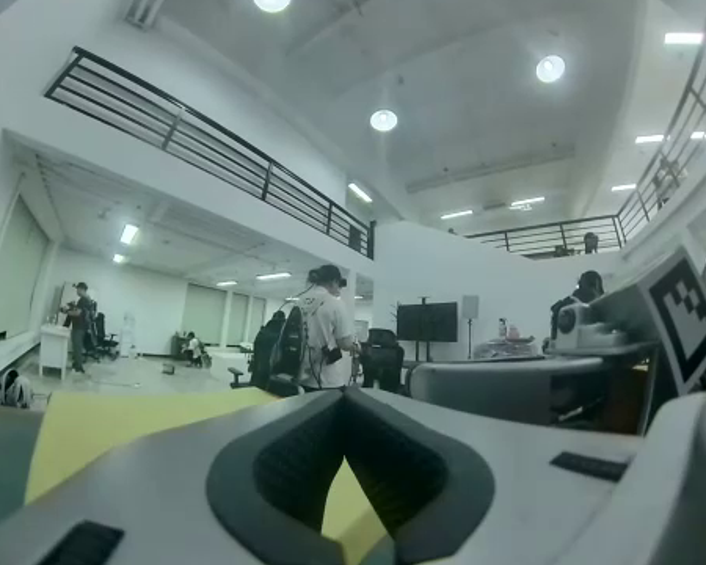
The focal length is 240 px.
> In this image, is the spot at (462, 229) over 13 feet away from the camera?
Yes.
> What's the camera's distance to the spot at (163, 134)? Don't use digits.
Six feet.
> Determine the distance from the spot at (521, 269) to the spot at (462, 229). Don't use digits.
Seventeen feet.
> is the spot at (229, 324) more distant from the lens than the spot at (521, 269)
Yes.
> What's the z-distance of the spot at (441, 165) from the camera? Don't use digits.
Nineteen feet.
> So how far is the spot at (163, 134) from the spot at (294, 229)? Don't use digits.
Seven feet.
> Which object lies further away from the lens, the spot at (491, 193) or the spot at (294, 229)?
The spot at (491, 193).
